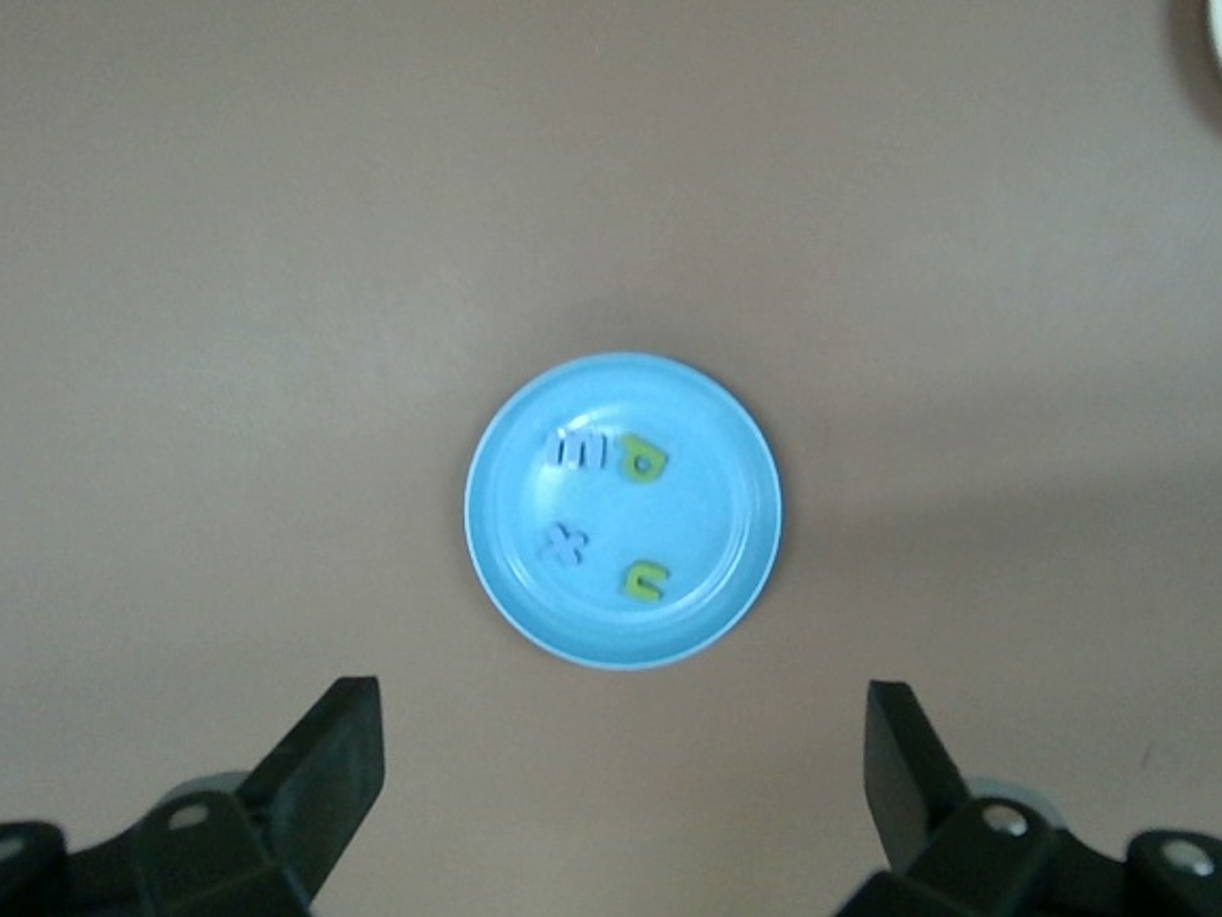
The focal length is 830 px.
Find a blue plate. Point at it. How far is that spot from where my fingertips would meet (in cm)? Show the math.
Where the fingertips would meet: at (623, 727), depth: about 16.4 cm
Blue plate: at (622, 487), depth: about 53.7 cm
Ahead = object depth - fingertip depth = 53.7 - 16.4 = 37.3 cm
Right of the fingertips: about -2.4 cm
Down from the fingertips: about -1.6 cm
Total distance = sqrt(ahead^2 + right^2 + down^2) = sqrt(37.3^2 + (-2.4)^2 + (-1.6)^2) = 37.4 cm
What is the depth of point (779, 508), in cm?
51.7
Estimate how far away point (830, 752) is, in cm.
55.5
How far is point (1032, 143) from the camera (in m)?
0.541
